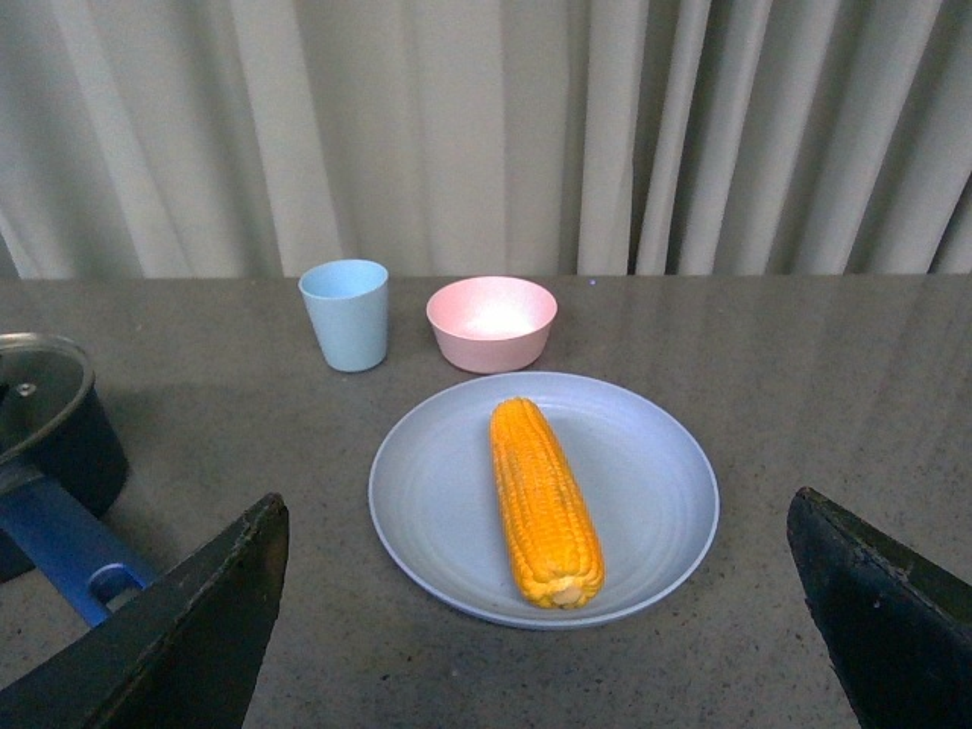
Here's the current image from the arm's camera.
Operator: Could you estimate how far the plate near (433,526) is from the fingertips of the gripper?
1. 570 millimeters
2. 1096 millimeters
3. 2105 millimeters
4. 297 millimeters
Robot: 4.
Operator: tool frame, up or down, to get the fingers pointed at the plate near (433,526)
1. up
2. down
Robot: 2.
